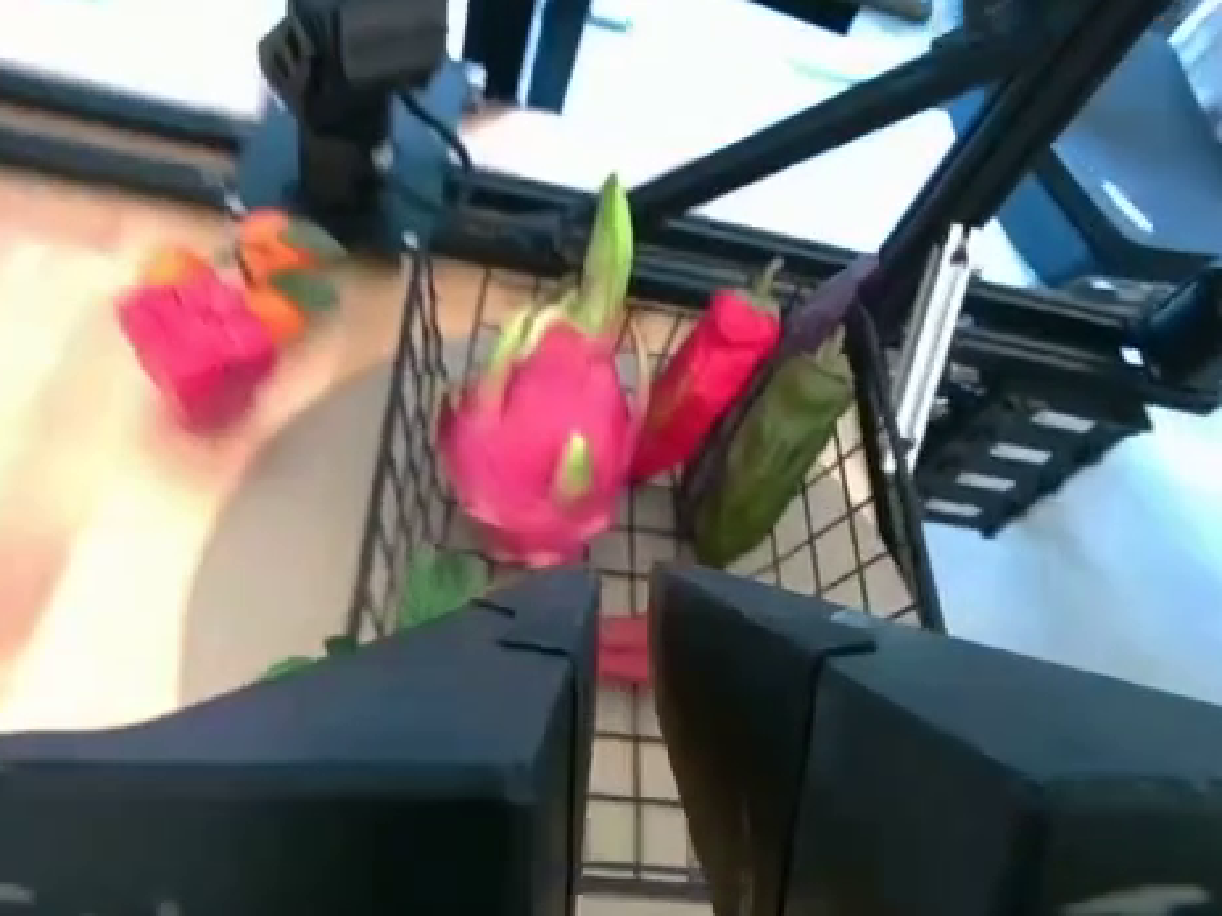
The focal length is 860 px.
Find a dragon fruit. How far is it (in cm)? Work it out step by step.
Pixel: (537, 431)
Edge pixels: (505, 330), (637, 426)
Size in pixels = sqrt((637 - 505)^2 + (426 - 330)^2) = 163 px
True size ≈ 7.7 cm
Depth = focal length * true size / size in pixels = 860 * 7.7 / 163 = 40.6 cm
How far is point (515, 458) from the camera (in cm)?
37.7
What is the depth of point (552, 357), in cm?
39.2
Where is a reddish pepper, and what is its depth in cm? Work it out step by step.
Pixel: (727, 347)
Edge pixels: (678, 352), (737, 392)
Size in pixels = sqrt((737 - 678)^2 + (392 - 352)^2) = 71 px
True size ≈ 3.7 cm
Depth = focal length * true size / size in pixels = 860 * 3.7 / 71 = 44.8 cm
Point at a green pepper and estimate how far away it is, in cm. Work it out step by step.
Pixel: (785, 434)
Edge pixels: (736, 428), (809, 470)
Size in pixels = sqrt((809 - 736)^2 + (470 - 428)^2) = 84 px
True size ≈ 4.1 cm
Depth = focal length * true size / size in pixels = 860 * 4.1 / 84 = 42.0 cm
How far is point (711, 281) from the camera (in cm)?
58.5
